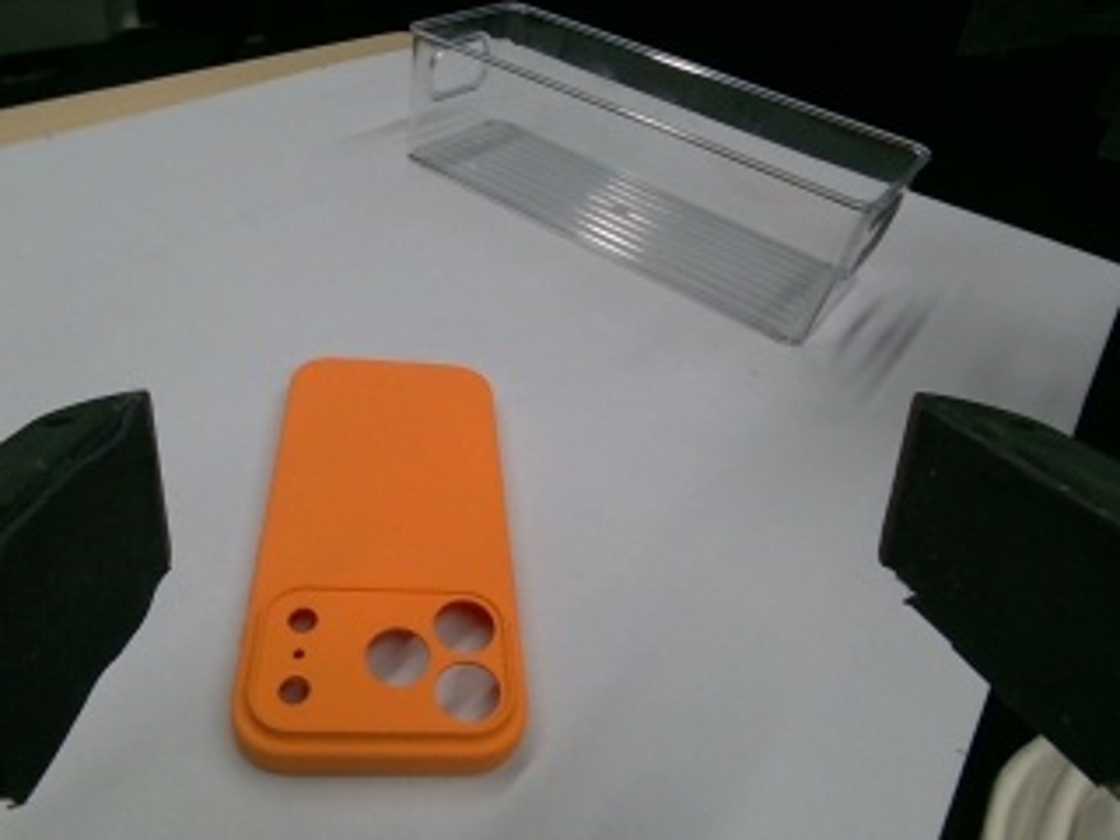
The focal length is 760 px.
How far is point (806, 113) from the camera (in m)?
0.39
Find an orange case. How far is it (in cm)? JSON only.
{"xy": [379, 691], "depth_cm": 19.2}
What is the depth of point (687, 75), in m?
0.42
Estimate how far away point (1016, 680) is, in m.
0.07
